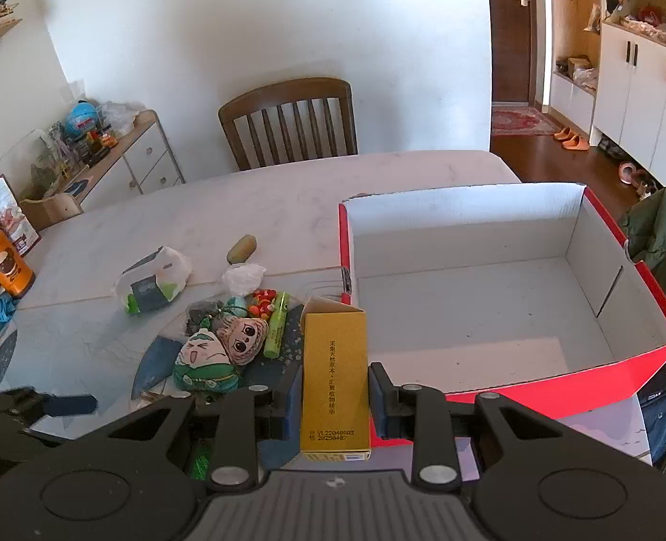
Query: From where the camera stands, is the spot at pixel (592, 139) or the spot at pixel (250, 212) closer?
Result: The spot at pixel (250, 212).
Query: From where the camera stands, is the spot at pixel (502, 381) or the spot at pixel (481, 496) closer?
Result: The spot at pixel (481, 496).
Query: From where the camera stands, is the spot at pixel (231, 125) or the spot at pixel (420, 137) closer?
Result: The spot at pixel (231, 125).
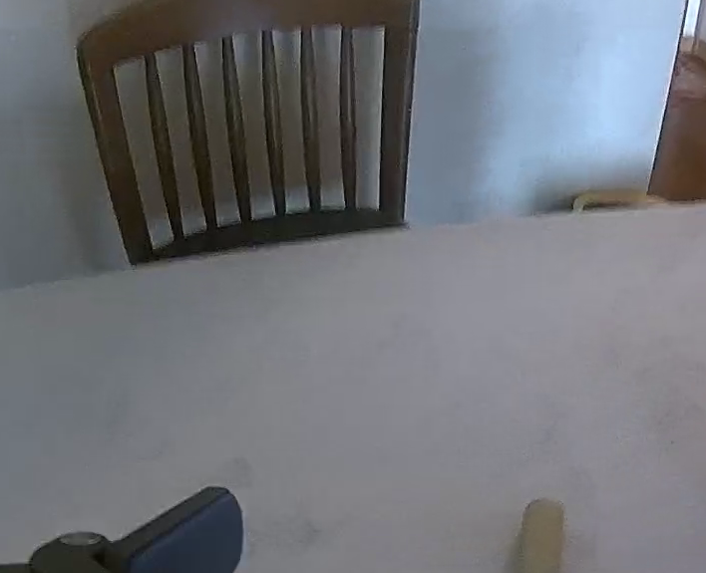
Query: From where the camera stands, is the spot at pixel (183, 453) or the spot at pixel (235, 232) closer?
Result: The spot at pixel (183, 453).
Query: From where the camera stands, is the spot at pixel (389, 196) or the spot at pixel (202, 432) closer?
Result: The spot at pixel (202, 432).
Query: From where the camera stands, is the spot at pixel (469, 333) or the spot at pixel (328, 132) closer?
Result: The spot at pixel (469, 333).
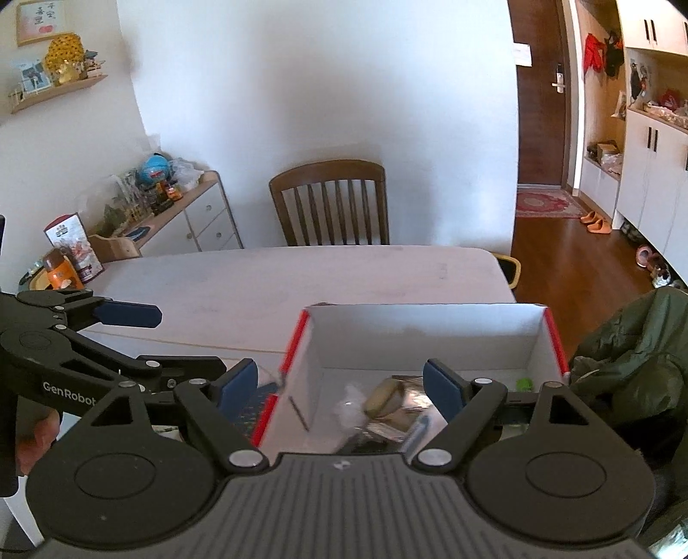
Query: From where the camera stands, is the spot at pixel (221, 236) or the spot at pixel (536, 121) closer?
Result: The spot at pixel (221, 236).
